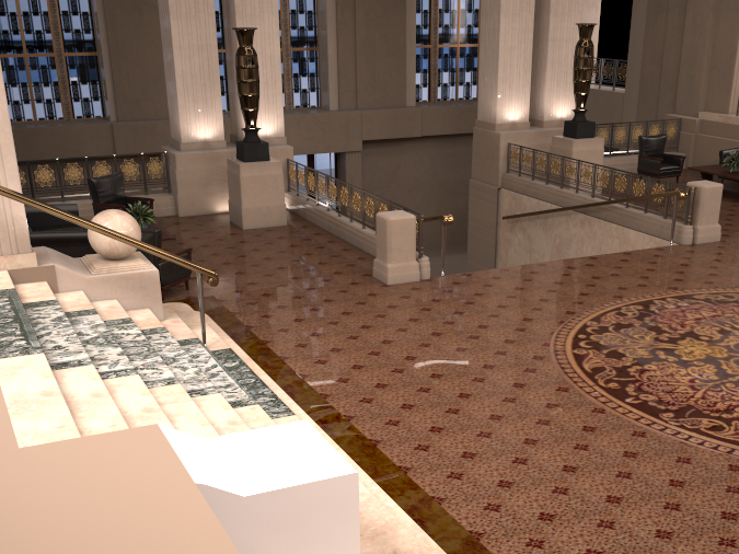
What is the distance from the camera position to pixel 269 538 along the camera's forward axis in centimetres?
518

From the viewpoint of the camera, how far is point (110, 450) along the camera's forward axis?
5280 millimetres

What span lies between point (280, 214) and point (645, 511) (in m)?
9.67

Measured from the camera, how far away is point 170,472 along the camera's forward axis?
5006mm

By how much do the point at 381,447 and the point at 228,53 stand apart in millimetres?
10508

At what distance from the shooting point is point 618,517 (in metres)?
6.36

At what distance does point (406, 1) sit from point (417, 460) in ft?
61.5

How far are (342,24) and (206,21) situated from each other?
27.6 feet

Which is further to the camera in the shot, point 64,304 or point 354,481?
point 64,304

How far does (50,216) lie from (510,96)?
8.69 meters

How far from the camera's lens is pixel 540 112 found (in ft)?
61.4

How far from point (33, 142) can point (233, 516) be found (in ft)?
58.4

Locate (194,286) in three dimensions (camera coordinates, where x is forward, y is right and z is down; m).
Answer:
(12.01, -2.13, 0.13)

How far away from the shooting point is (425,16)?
25184 millimetres

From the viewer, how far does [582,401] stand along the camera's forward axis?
27.4 feet

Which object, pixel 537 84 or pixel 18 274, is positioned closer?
pixel 18 274

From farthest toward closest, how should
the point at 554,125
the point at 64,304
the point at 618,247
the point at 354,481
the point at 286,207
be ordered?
1. the point at 554,125
2. the point at 286,207
3. the point at 618,247
4. the point at 64,304
5. the point at 354,481

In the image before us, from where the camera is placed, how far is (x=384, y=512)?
6.17 meters

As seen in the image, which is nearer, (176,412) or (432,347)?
(176,412)

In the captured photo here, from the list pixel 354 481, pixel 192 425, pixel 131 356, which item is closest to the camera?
pixel 354 481

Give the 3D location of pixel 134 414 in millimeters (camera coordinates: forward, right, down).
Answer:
(6429, -1568, 912)

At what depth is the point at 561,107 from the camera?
1870cm

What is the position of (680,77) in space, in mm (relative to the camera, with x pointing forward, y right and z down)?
(20481, 6378, -4039)
